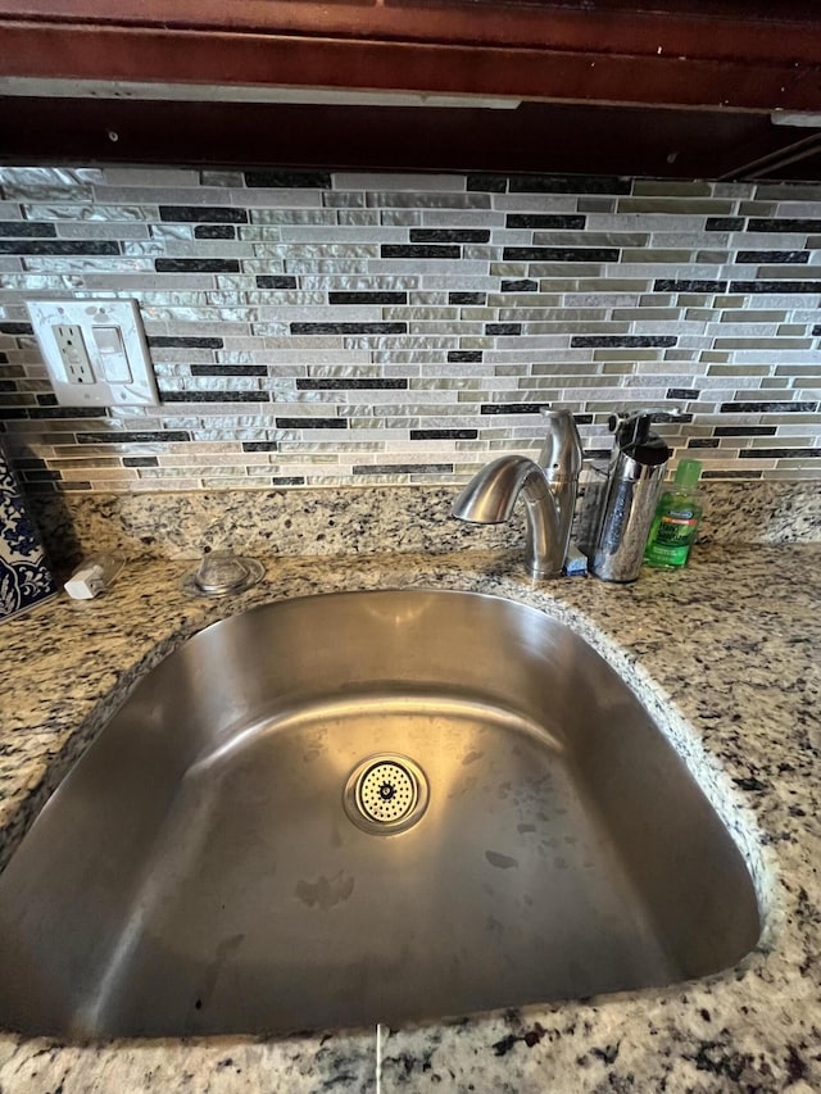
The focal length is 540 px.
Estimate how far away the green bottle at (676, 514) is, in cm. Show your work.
Endpoints: (693, 459), (663, 569)
Physical size ≈ 17.1 cm
Size in the image = √((693 - 663)² + (569 - 459)²) = 114 px
Distance = focal length × physical size / size in the image = 540 × 17.1 / 114 = 81.0 cm
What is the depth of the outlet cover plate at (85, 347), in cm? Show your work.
Endpoints: (27, 302), (159, 404)
Physical size ≈ 21.4 cm
Size in the image = √((159 - 27)² + (404 - 302)²) = 167 px
Distance = focal length × physical size / size in the image = 540 × 21.4 / 167 = 69.2 cm
